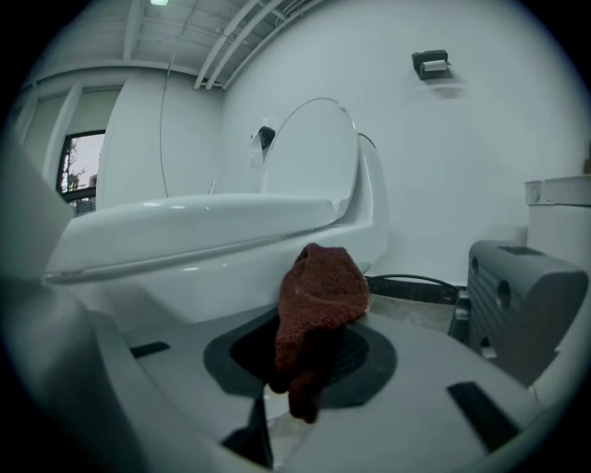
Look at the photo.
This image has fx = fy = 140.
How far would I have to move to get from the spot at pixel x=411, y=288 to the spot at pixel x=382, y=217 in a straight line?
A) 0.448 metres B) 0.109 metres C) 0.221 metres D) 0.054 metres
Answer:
A) 0.448 metres
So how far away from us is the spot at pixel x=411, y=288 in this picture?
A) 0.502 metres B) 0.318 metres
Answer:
A) 0.502 metres
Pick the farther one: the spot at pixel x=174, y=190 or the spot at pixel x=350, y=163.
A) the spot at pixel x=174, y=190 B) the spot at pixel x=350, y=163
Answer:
A) the spot at pixel x=174, y=190
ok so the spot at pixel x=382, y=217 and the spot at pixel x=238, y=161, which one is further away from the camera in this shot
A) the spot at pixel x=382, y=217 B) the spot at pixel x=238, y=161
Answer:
B) the spot at pixel x=238, y=161
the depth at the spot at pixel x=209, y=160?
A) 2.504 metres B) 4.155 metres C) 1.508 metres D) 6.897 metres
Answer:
C) 1.508 metres
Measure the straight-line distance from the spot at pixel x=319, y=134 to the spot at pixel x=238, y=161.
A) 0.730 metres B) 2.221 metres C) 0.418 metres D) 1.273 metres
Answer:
D) 1.273 metres
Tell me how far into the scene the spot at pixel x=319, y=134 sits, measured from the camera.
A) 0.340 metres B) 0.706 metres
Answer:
A) 0.340 metres
